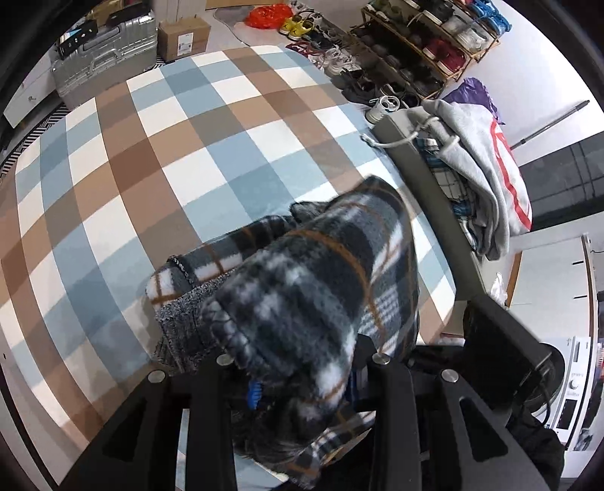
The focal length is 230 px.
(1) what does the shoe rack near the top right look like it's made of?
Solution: the shoe rack looks like it's made of wood.
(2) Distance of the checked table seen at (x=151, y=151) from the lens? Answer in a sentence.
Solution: Relative to the camera, the checked table seen at (x=151, y=151) sits at a depth of 0.256 m.
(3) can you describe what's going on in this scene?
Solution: a black gripper is holding a dark plaid piece of fabric over a surface with a checked cover. around it there are lots of shoes on the floor and on a rack, a hard case, a cardboard box and a chair with clothes draped over it. it looks like an indoor room, with a white appliance off to the right.
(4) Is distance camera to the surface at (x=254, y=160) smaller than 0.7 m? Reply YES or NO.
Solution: YES
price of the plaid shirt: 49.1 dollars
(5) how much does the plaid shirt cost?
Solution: 49.1 dollars
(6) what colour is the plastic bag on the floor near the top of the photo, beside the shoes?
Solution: the plastic bag is red.
